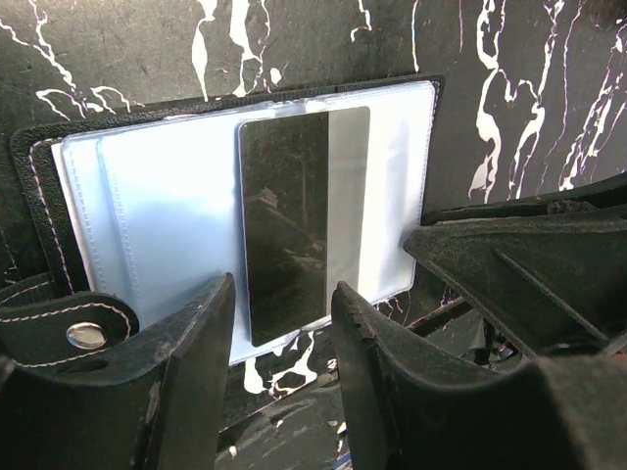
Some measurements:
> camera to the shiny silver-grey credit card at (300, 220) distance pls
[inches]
Approximately 6.1 in.
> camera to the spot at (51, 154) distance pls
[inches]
Approximately 4.2 in.
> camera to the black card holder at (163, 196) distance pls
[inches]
Approximately 4.9 in.
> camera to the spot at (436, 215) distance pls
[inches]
Approximately 8.1 in.
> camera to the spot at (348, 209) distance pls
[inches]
Approximately 6.6 in.
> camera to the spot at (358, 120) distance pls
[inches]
Approximately 6.0 in.
